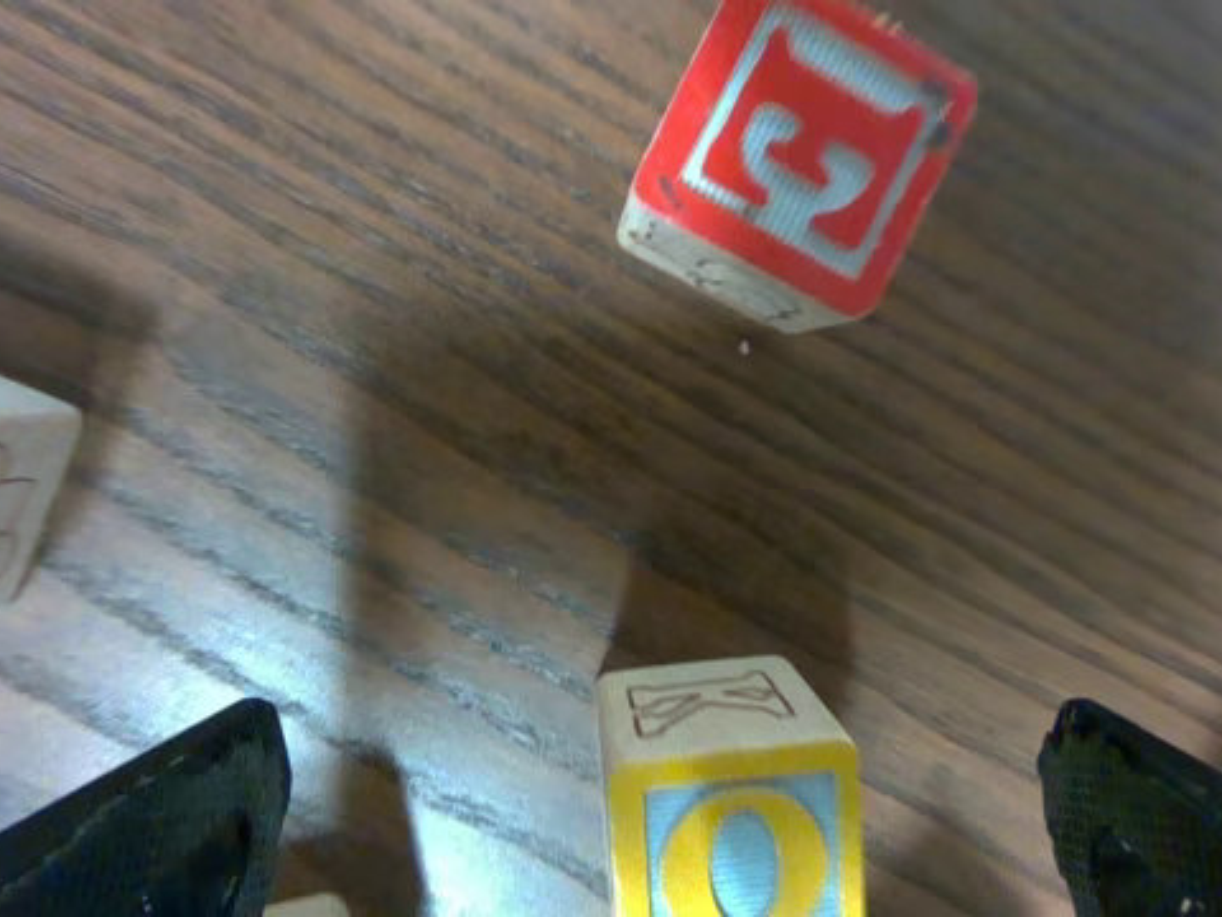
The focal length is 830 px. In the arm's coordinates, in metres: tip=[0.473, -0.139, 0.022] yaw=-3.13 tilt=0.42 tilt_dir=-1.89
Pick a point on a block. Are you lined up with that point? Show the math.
Block: pixel (729, 750)
Where the gripper would land: (648, 753)
Error right in the picture ≈ 0.009 m
Error up in the picture ≈ 0.001 m
Picture right, in the arm's axes = (cos(yaw), sin(yaw)) = (cos(-3.13), sin(-3.13)) = (-1.000, -0.012)
Picture up, in the arm's axes = (-sin(yaw), cos(yaw)) = (0.012, -1.000)
Move = error right × picture right + error up × picture up = 0.009 × (-1.000, -0.012) + 0.001 × (0.012, -1.000) = (-0.009, -0.001) m
Goal = tip + move = (0.473, -0.139) + (-0.009, -0.001) = (0.464, -0.140) m
Length of the move = √((-0.009)² + (-0.001)²) = 0.009 m
Lined up (within 0.02 m)? 0.009 < 0.02, so yes
